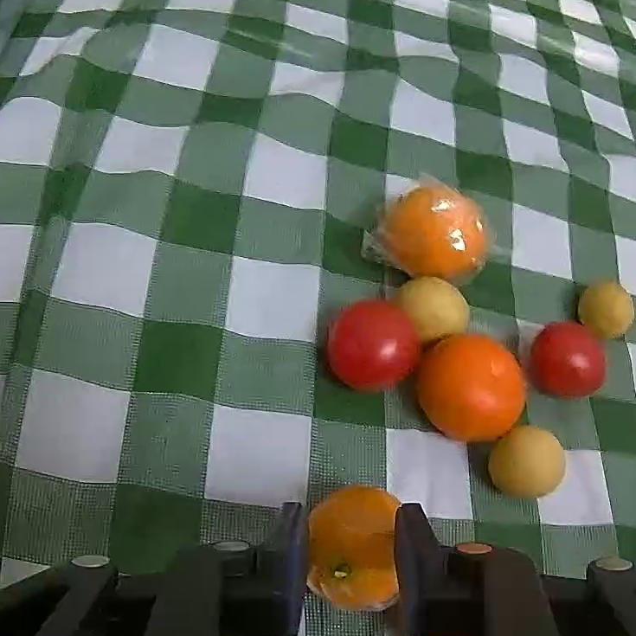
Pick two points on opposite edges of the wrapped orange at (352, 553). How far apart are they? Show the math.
True span ≈ 3.1 cm
Opposite edges: (352, 610), (354, 485)
Apparent span = √((354 - 352)² + (610 - 485)²) = 125 px
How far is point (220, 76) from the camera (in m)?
0.266
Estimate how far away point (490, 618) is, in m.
0.079
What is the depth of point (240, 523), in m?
0.193
